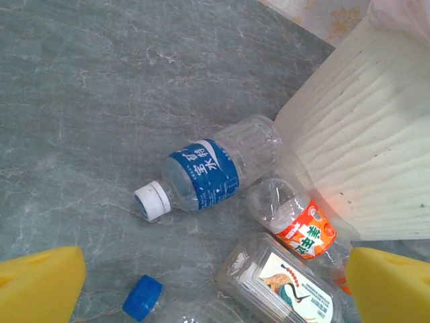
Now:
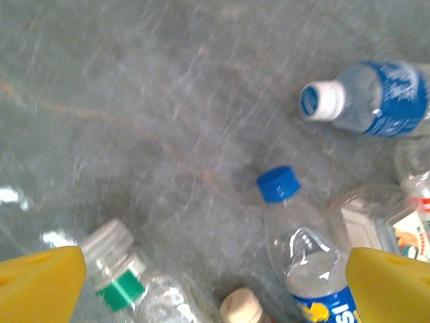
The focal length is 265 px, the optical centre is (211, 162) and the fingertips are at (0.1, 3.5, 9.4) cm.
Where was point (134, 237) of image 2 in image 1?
out of view
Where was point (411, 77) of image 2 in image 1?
[208, 151]
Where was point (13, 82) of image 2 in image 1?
out of view
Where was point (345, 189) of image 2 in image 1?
[226, 253]
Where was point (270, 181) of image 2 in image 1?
[130, 299]
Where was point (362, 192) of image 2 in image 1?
[240, 248]
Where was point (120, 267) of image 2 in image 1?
out of view
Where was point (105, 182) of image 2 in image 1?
out of view
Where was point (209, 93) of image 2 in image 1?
[50, 241]
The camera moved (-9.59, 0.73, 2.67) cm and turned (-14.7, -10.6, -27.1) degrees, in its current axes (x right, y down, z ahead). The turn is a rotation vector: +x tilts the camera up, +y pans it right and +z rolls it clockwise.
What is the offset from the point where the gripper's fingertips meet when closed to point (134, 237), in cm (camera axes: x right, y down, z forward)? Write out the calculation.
In image 1: out of view, so can't triangulate
Depth ~ 21.2 cm
Right of the camera ~ -6.3 cm
Down from the camera ~ 6.1 cm
From the fingertips = (right, down, depth) - fingertips = (-6.3, 6.1, 21.2) - (0.1, 3.5, 9.4) = (-6.4, 2.6, 11.8) cm
If I closed now, would that point be between the fingertips? no
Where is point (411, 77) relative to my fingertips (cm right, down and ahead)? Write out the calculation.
In image 1: (208, 151)
Lens distortion: small
With the camera's turn undone = (208, 151) rotated by (14.7, 10.6, 27.1) degrees = (279, 94)
Parallax in x = 279 - 411 = -132 px
Pixels from centre = 279 - 211 = 68 px
Depth = (focal length * move right - pixels from centre * move ahead) / parallax = (265 * (-9.59) - 68 * 2.67) / (-132) = (-2541.35 - 181.56) / (-132) = -2722.91 / (-132) = 20.6 cm
Right of the camera ~ 15.7 cm
Down from the camera ~ -6.7 cm
From the fingertips = (right, down, depth) - fingertips = (15.7, -6.7, 20.6) - (0.1, 3.5, 9.4) = (15.6, -10.2, 11.2) cm
If I closed now, would that point be between the fingertips? no
